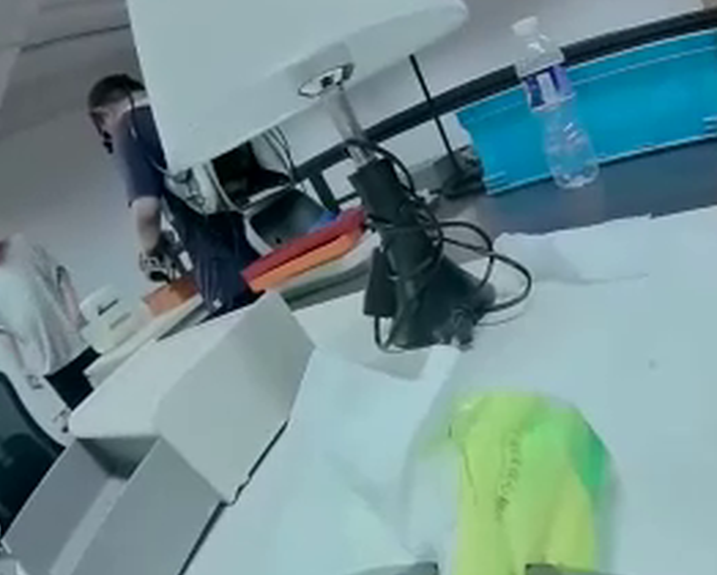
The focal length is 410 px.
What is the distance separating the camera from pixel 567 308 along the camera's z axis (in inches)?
9.88

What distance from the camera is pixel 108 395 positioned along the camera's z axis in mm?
410

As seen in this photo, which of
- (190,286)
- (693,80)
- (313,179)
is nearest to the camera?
(693,80)

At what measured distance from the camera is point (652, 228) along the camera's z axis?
11.23 inches

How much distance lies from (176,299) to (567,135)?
1412 millimetres

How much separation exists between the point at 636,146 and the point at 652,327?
44.7 centimetres

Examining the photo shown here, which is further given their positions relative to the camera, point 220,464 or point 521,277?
point 521,277

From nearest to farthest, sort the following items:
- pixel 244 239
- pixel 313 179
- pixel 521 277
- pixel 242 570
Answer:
pixel 242 570 → pixel 521 277 → pixel 244 239 → pixel 313 179

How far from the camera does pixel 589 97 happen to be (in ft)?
1.678

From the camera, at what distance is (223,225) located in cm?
127.6

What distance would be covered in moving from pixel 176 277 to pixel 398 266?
136.9 centimetres

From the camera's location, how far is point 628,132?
0.502 metres

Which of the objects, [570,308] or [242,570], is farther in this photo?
[570,308]

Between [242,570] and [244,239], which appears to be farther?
[244,239]

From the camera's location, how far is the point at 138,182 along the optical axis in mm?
1156

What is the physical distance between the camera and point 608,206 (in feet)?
1.306

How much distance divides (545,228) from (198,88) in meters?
0.357

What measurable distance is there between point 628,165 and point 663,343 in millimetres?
426

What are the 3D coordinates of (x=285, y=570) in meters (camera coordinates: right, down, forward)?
(-0.044, 0.140, 0.185)

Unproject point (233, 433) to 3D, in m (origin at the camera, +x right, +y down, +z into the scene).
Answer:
(-0.088, 0.096, 0.277)

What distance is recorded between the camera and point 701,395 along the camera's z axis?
0.136 meters

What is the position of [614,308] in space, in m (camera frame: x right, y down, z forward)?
(0.157, 0.008, 0.224)

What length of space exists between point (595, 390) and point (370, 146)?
226 millimetres
